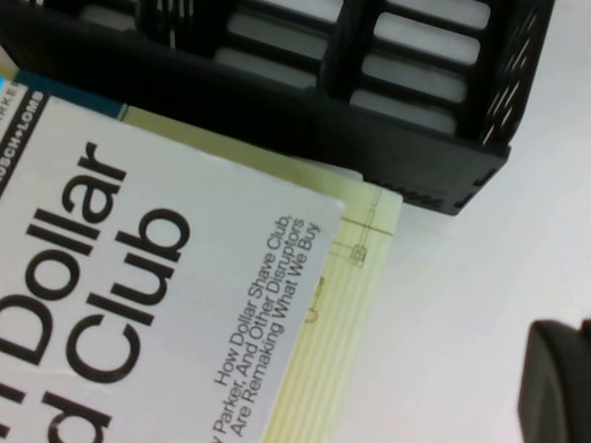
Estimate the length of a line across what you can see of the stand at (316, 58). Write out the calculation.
Physical size ≈ 25.0 cm
Edge pixels: (11, 58), (538, 58)
Size in pixels = 538 − 11 = 527 px
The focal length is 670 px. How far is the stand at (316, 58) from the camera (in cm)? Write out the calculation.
Distance from the camera = focal length × physical size / size in pixels = 670 × 25.0 / 527 = 31.8 cm
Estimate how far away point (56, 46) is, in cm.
30.3
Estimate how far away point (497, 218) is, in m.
0.363
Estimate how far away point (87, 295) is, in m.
0.215
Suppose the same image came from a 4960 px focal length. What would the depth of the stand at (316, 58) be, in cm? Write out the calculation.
Distance from the camera = focal length × physical size / size in pixels = 4960 × 25.0 / 527 = 235.3 cm
